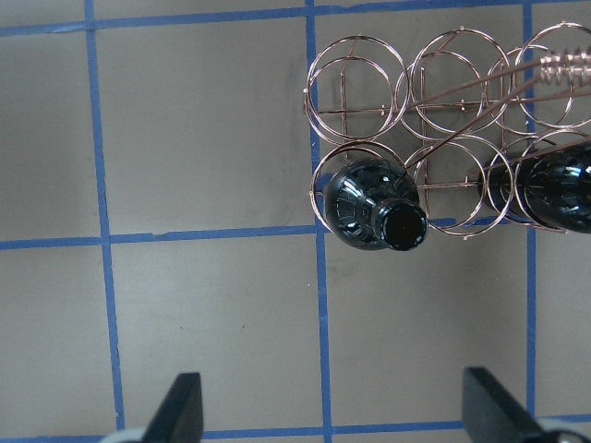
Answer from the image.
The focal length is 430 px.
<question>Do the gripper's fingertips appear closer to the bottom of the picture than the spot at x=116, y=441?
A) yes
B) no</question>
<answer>B) no</answer>
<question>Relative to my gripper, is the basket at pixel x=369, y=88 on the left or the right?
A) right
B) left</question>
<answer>A) right</answer>
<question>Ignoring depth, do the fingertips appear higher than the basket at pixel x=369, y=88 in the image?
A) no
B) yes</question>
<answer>A) no</answer>
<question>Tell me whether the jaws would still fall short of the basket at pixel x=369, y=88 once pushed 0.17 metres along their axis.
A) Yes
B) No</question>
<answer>A) Yes</answer>
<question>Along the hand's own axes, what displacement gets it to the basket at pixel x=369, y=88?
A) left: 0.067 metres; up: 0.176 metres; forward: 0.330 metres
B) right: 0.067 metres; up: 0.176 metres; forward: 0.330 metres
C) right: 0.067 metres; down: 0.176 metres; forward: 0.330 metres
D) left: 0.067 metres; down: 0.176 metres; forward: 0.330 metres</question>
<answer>B) right: 0.067 metres; up: 0.176 metres; forward: 0.330 metres</answer>
